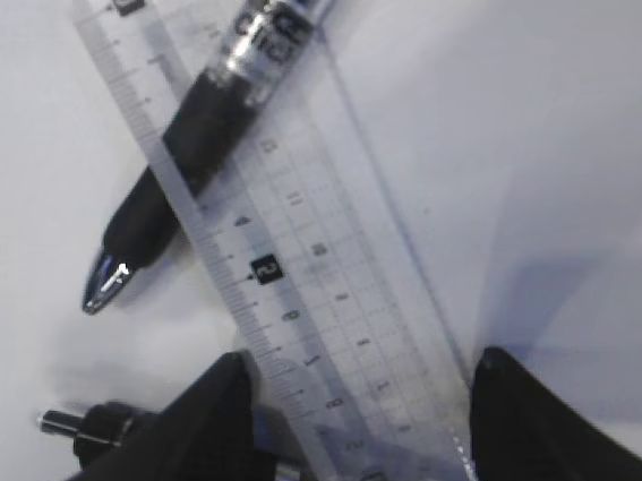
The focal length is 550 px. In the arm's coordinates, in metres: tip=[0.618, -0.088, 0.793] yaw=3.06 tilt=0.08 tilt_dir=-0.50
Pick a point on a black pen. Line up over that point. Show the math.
Black pen: pixel (211, 136)
Spot straight below the gripper: (359, 362)
Offset right in the image ~ -0.028 m
Offset up in the image ~ 0.048 m
Image right, in the arm's axes = (cos(yaw), sin(yaw)) = (cos(3.06), sin(3.06)) = (-0.997, 0.082)
Image up, in the arm's axes = (-sin(yaw), cos(yaw)) = (-0.082, -0.997)
Move = offset right * image right + offset up * image up = -0.028 * (-0.997, 0.082) + 0.048 * (-0.082, -0.997) = (0.024, -0.050) m
New position = tip + move = (0.618, -0.088) + (0.024, -0.050) = (0.642, -0.138) m
Distance to move = sqrt(0.024**2 + (-0.050)**2) = 0.055 m
Lined up to begin with (within 0.02 m)? 0.055 >= 0.02, so no
